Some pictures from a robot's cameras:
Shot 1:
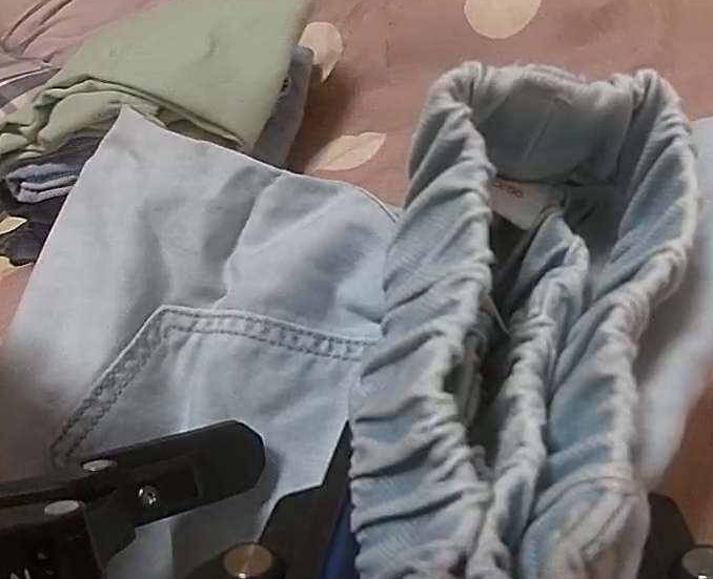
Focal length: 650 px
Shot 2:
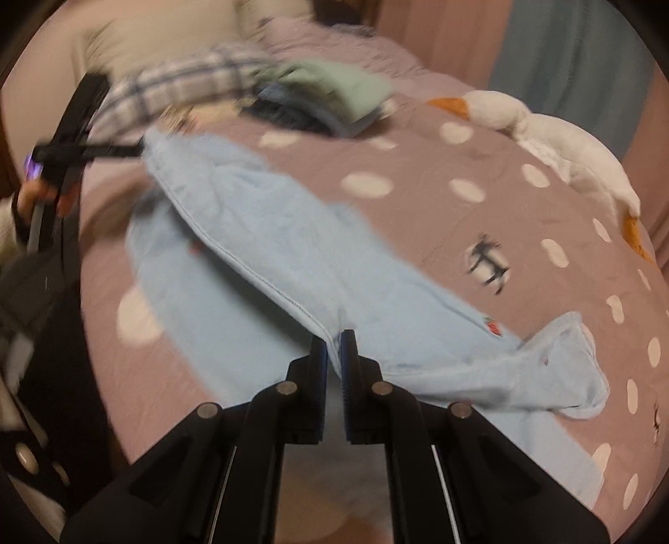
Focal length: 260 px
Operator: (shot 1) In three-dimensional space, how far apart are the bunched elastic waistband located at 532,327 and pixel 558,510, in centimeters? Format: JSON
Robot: {"answer_cm": 3.2}
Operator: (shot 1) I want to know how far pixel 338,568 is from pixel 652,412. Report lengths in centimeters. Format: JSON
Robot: {"answer_cm": 5.6}
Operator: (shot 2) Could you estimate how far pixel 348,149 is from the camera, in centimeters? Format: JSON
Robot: {"answer_cm": 42.4}
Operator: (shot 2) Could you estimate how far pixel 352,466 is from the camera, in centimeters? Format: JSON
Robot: {"answer_cm": 13.9}
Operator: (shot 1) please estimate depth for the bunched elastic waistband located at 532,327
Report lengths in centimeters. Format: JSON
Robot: {"answer_cm": 10.3}
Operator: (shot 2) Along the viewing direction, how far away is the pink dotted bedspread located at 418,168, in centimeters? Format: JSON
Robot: {"answer_cm": 41.6}
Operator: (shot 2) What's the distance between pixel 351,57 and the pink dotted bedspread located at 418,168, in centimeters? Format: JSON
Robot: {"answer_cm": 73.0}
